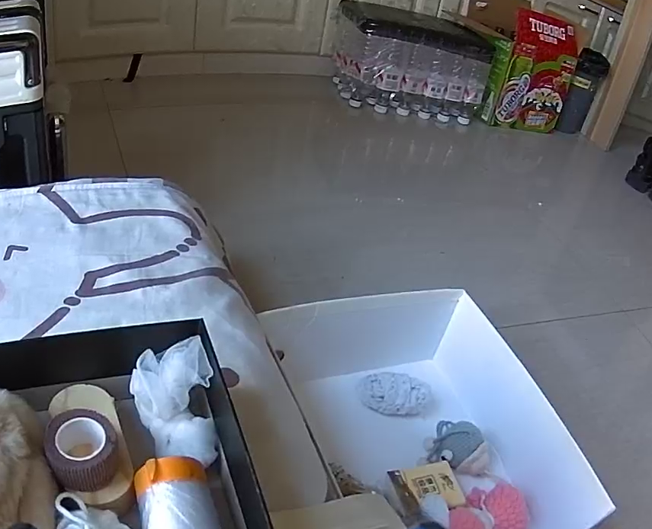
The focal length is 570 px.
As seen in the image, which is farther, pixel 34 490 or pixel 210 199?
pixel 210 199

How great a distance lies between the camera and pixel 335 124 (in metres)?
1.31

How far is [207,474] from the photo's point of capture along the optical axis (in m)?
0.31

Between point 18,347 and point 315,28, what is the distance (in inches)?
53.96

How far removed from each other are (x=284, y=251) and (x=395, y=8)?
981 mm

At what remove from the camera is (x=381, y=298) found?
0.63m

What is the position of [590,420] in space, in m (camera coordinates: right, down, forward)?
(0.380, 0.197, 0.719)

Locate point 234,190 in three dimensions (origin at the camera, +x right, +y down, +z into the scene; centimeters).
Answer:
(-15.6, -13.1, 98.6)

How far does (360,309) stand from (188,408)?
12.07 inches

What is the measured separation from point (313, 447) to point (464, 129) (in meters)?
1.26

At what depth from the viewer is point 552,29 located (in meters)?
1.47

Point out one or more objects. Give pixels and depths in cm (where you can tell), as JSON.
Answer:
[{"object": "green carton", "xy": [532, 81], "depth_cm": 152.3}, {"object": "brown tape roll", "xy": [82, 450], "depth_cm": 29.7}, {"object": "cream strap", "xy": [342, 523], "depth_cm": 33.3}, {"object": "orange band", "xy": [169, 472]}, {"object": "white mesh bag", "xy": [174, 386]}, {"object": "tiled floor", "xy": [448, 203], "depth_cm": 111.9}]

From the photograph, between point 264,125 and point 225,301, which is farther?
point 264,125

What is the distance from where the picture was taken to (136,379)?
13.36 inches

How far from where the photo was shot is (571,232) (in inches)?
45.91

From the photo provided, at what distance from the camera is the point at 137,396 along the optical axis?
33.5 centimetres

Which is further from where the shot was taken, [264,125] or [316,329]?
[264,125]

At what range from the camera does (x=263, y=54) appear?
1470 mm
